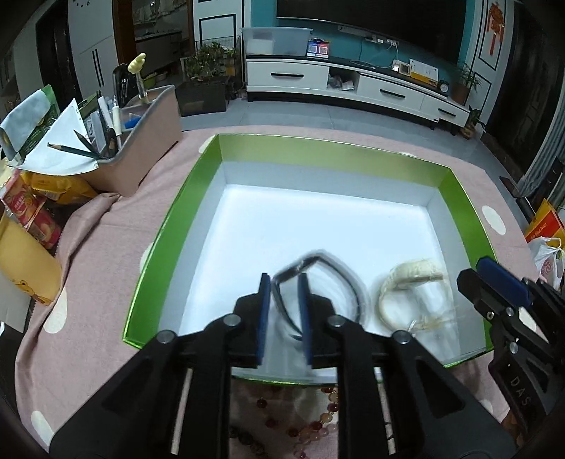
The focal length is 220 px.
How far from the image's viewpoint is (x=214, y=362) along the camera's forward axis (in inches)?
2.15

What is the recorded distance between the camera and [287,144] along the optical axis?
21.0 centimetres

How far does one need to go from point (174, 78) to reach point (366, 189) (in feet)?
11.216

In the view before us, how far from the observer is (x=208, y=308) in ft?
0.547

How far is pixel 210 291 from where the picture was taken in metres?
0.176

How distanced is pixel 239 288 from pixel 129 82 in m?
0.363

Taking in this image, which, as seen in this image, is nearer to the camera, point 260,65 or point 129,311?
point 129,311

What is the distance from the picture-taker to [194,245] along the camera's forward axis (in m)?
0.183

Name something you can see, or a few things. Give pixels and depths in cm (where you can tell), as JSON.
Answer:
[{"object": "cream bracelet", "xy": [413, 279]}, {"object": "bagged black necklace", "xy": [339, 279]}, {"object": "green box", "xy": [169, 230], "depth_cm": 14.0}]

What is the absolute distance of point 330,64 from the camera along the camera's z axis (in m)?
1.224

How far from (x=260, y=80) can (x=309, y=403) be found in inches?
68.22

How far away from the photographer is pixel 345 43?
129.2cm

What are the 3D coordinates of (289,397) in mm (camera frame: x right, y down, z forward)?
(5, 132, 126)

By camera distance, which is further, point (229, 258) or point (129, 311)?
point (229, 258)

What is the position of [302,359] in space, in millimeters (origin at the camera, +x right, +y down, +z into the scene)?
(16, 106, 145)

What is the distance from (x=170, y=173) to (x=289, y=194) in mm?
175

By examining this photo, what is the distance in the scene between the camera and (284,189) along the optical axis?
0.258 m

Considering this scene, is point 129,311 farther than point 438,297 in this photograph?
No
